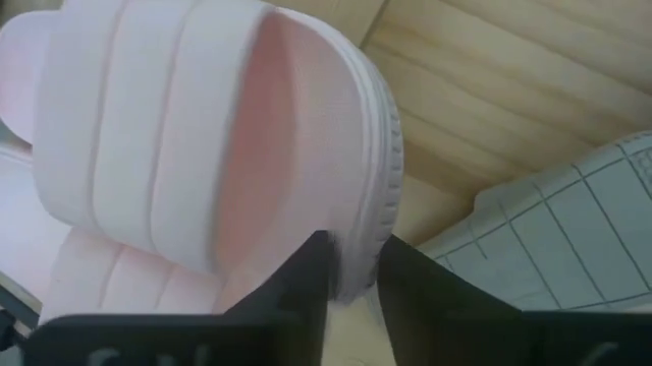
### Answer up or down. In the frame, which way is the grey slide seen at <548, 247> from the pale pink slide seen at <200, 110>?
down

### Which side of the image would the pale pink slide seen at <200, 110> move toward on its way to the grey slide seen at <548, 247>, the left or the right?
right

### Answer farther or closer: relative to the camera, which way must the pale pink slide seen at <200, 110> move to reach the grey slide seen at <548, 247>?
farther

